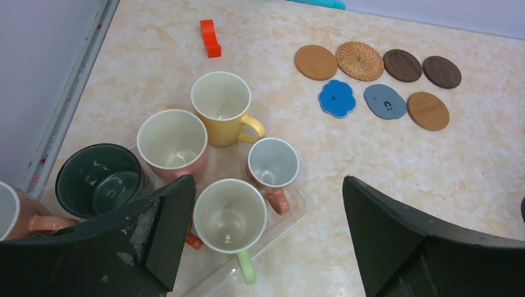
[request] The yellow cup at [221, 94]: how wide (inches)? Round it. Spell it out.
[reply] three inches
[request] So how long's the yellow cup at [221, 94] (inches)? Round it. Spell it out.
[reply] four inches
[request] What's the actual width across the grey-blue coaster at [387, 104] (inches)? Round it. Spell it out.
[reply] three inches
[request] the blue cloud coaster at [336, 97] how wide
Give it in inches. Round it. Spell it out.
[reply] three inches
